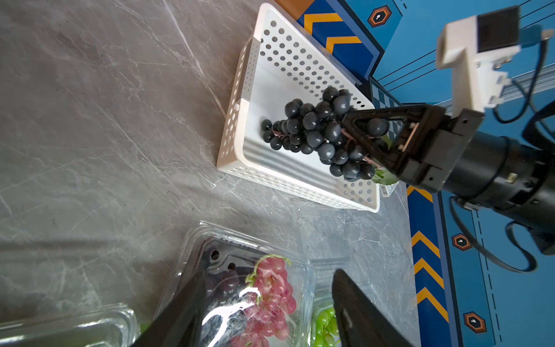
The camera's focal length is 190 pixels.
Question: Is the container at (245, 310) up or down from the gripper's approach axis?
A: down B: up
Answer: A

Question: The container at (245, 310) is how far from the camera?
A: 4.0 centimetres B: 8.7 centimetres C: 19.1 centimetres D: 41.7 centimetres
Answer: C

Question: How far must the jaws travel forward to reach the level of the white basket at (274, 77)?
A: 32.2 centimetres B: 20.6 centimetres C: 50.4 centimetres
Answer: A

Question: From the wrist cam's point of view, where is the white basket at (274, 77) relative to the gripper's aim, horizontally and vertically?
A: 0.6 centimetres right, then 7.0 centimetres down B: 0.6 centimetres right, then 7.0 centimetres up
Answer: B

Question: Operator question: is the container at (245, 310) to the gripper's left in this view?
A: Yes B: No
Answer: A

